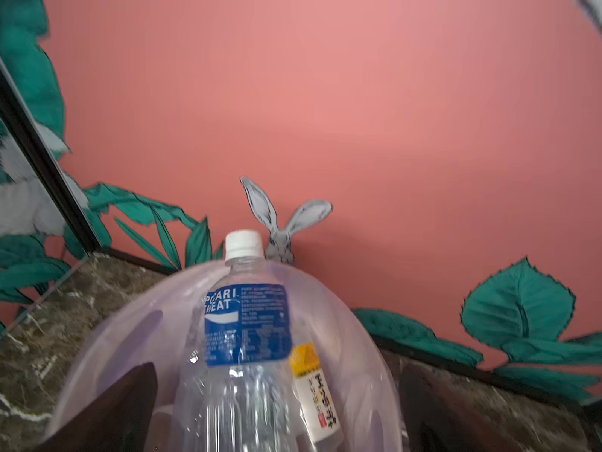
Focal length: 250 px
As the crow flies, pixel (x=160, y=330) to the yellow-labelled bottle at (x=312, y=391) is 7 inches.
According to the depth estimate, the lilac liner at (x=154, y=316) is 9 inches from the camera.
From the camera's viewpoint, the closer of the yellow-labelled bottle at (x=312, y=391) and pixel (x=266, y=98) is the yellow-labelled bottle at (x=312, y=391).
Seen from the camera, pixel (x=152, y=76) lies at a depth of 14 inches.
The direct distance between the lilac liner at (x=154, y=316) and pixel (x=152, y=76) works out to 13 inches.
